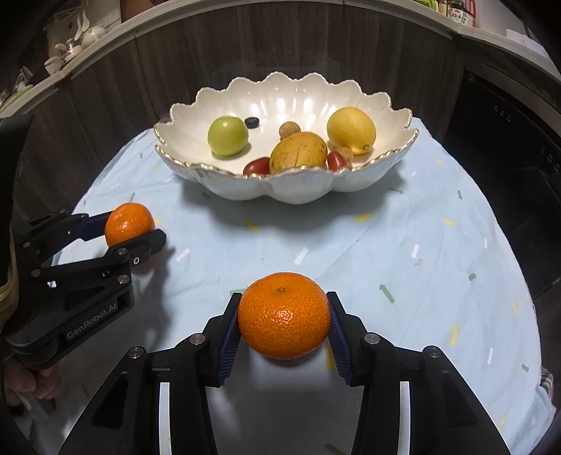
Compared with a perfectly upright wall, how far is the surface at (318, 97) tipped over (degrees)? approximately 41°
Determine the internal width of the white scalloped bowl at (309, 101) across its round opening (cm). approximately 27.4 cm
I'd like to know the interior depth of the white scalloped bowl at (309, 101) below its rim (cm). approximately 6.0 cm
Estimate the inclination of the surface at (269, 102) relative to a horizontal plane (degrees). approximately 47°
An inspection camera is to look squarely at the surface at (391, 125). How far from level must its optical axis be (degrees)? approximately 33°
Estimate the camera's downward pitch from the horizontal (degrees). approximately 51°
